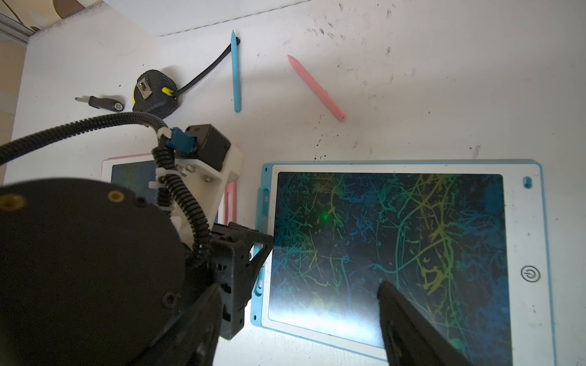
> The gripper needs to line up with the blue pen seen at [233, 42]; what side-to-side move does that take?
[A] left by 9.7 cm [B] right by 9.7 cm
A
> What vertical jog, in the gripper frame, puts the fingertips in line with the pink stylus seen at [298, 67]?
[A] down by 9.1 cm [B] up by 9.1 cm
B
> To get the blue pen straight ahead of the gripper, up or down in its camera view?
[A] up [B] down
A
